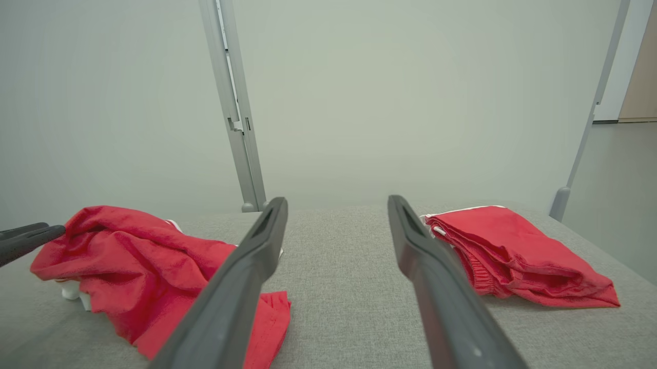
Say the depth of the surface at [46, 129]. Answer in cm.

71.3 centimetres or so.

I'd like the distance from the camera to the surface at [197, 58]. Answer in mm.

Approximately 646 millimetres.

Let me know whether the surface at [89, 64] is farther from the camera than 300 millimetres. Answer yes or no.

Yes

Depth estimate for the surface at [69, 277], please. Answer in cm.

That's 23.4 centimetres.

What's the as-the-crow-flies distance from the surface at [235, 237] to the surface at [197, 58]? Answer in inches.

About 20.4 inches.

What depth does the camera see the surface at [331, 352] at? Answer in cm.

22.0 centimetres or so.

